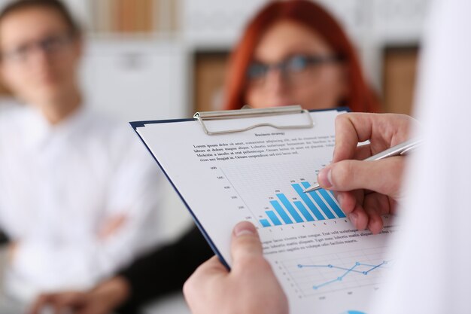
Measured along its longest side, the metal clip on clipboard is about 10.4 cm.
From the metal clip on clipboard at (253, 114) to the silver pen at (382, 155) it is 12.6 cm.
